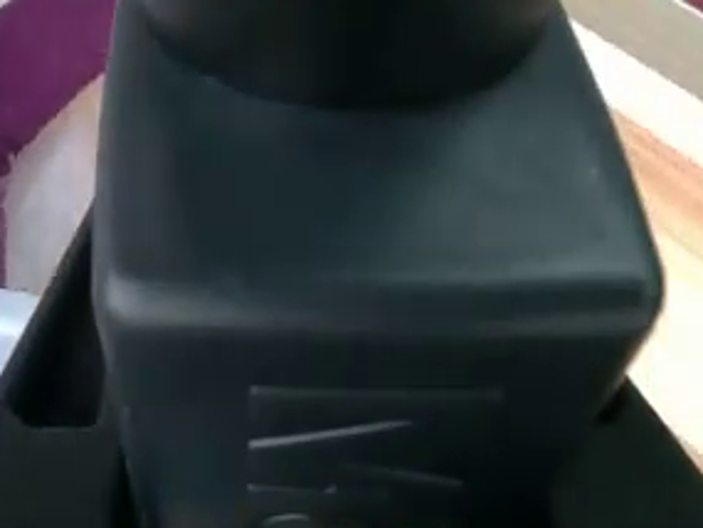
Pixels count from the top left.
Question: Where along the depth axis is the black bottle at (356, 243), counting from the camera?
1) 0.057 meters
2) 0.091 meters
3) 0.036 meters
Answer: 1

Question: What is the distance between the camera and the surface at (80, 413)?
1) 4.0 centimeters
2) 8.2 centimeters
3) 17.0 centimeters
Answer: 2

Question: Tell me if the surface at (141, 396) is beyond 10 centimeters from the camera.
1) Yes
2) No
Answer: 2

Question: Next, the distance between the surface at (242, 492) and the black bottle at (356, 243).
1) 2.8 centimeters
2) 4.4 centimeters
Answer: 1

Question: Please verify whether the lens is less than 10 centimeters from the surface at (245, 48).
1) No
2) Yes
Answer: 2

